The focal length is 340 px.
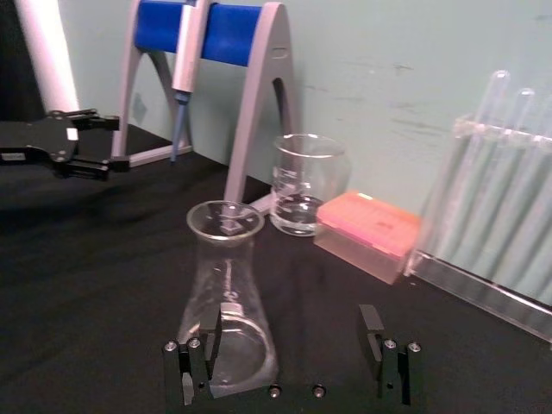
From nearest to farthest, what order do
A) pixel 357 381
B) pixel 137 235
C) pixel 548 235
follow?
pixel 357 381 < pixel 548 235 < pixel 137 235

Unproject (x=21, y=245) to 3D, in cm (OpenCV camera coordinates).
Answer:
(-29.5, 4.5, 39.4)

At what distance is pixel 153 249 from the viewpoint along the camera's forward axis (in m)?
0.407

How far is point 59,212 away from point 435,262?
498 millimetres

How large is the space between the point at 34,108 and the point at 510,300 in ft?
3.714

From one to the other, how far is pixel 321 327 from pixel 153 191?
346 mm

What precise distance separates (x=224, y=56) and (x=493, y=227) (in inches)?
14.92

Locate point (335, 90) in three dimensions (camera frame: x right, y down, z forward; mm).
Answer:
(83, -157, 457)

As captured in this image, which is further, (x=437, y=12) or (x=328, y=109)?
(x=328, y=109)

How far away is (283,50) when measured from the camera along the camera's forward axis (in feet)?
1.316

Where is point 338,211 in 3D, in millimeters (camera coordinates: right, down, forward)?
(80, 6, 420)

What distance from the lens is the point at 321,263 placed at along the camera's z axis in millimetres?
410

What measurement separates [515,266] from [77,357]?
17.69 inches

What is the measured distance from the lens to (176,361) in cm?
13.0

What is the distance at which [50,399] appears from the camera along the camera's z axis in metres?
0.244

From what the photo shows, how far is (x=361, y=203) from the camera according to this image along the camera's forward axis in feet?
1.453

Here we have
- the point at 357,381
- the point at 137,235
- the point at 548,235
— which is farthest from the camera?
the point at 137,235

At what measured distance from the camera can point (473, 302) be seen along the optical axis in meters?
0.366

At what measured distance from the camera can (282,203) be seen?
445 millimetres

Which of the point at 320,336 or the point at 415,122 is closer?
the point at 320,336

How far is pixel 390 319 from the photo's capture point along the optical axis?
33.9 centimetres

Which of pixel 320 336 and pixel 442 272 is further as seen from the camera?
pixel 442 272

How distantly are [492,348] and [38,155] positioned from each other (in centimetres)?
49.1
